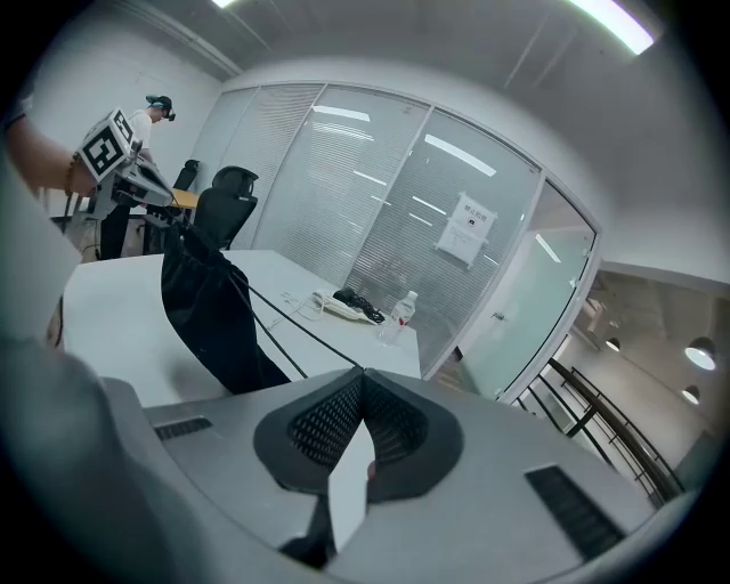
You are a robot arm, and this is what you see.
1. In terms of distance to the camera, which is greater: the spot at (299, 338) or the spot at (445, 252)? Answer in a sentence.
Of the pair the spot at (299, 338) and the spot at (445, 252), the one farther out is the spot at (445, 252).
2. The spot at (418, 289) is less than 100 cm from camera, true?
no
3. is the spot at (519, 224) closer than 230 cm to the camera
yes
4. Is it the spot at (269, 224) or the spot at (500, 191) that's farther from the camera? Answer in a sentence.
As for the spot at (269, 224) and the spot at (500, 191), the farther away is the spot at (269, 224).
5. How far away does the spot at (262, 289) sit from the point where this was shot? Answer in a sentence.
The spot at (262, 289) lies at roughly 57.7 cm from the camera.
